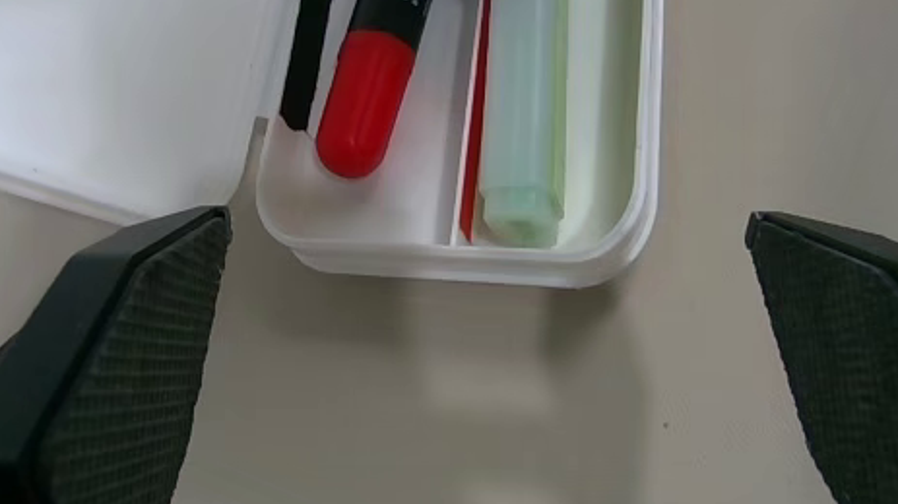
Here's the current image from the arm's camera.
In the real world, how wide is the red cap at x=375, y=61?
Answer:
Roughly 1.5 centimetres.
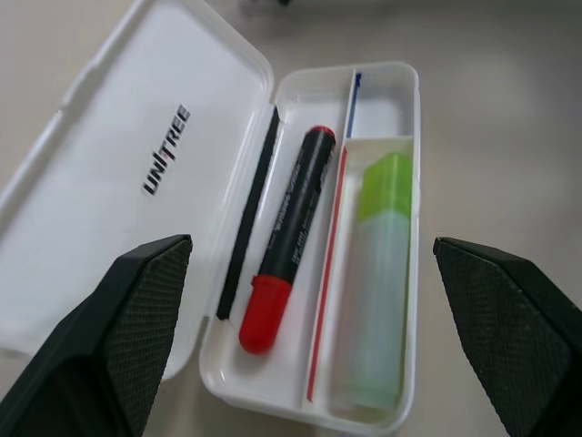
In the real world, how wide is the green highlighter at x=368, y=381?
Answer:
Roughly 2.4 centimetres.
